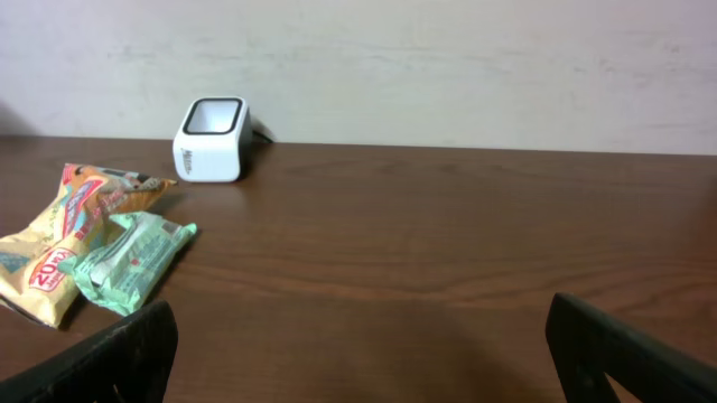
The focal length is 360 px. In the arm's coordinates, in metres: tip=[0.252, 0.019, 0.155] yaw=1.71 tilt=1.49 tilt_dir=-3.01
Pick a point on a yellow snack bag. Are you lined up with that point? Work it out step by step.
Yellow snack bag: at (101, 191)
Spot straight below the gripper: below the image
Offset right in the image ≈ -0.257 m
Offset up in the image ≈ 0.254 m
Image right, in the arm's axes = (cos(yaw), sin(yaw)) = (cos(1.71), sin(1.71)) = (-0.139, 0.990)
Image up, in the arm's axes = (-sin(yaw), cos(yaw)) = (-0.990, -0.139)
Move = offset right × image right + offset up × image up = -0.257 × (-0.139, 0.990) + 0.254 × (-0.990, -0.139) = (-0.216, -0.290) m
Target = tip + move = (0.252, 0.019) + (-0.216, -0.290) = (0.036, -0.271) m
Length of the move = √((-0.216)² + (-0.290)²) = 0.362 m
Lined up (within 0.02 m)? 0.362 ≥ 0.02, so no
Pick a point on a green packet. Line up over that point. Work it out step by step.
Green packet: at (115, 273)
Spot straight below the gripper: below the image
Offset right in the image ≈ -0.201 m
Offset up in the image ≈ 0.164 m
Image right, in the arm's axes = (cos(yaw), sin(yaw)) = (cos(1.71), sin(1.71)) = (-0.139, 0.990)
Image up, in the arm's axes = (-sin(yaw), cos(yaw)) = (-0.990, -0.139)
Move = offset right × image right + offset up × image up = -0.201 × (-0.139, 0.990) + 0.164 × (-0.990, -0.139) = (-0.134, -0.222) m
Target = tip + move = (0.252, 0.019) + (-0.134, -0.222) = (0.118, -0.203) m
Length of the move = √((-0.134)² + (-0.222)²) = 0.259 m
Already lined up (within 0.02 m)? 0.259 ≥ 0.02, so no
